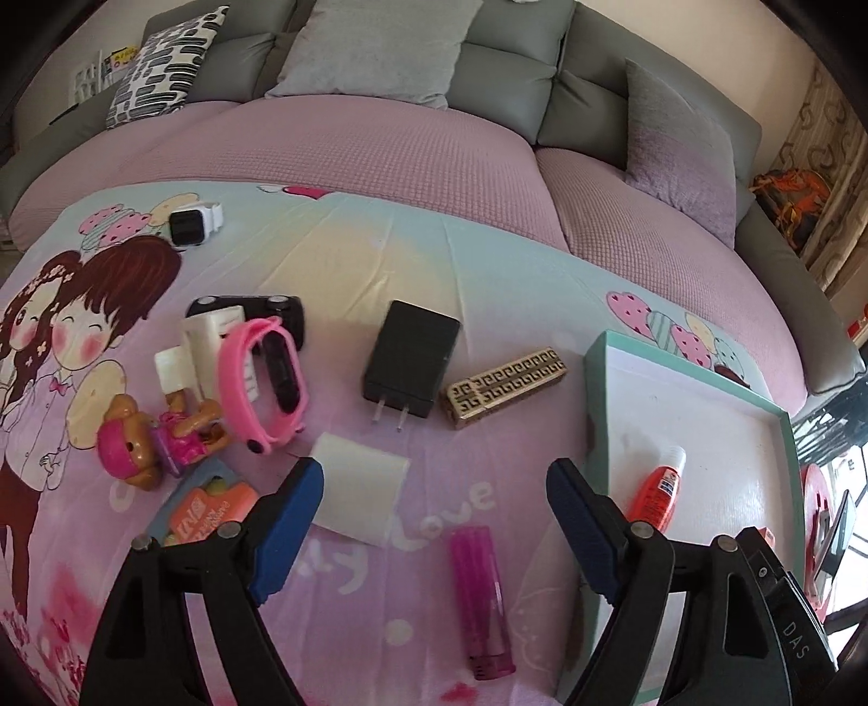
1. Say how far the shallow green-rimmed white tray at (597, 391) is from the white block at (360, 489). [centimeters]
About 14.7cm, straight-line.
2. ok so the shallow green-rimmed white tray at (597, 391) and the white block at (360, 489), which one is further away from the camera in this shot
The shallow green-rimmed white tray, by depth.
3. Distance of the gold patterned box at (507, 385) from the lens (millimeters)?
I'd say 182mm.
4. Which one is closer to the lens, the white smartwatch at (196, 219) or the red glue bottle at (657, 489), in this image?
The red glue bottle is nearer.
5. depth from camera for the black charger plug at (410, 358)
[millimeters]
The camera is 168mm from the black charger plug at (410, 358).
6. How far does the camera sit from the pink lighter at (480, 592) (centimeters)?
Somewhere near 12.8cm.
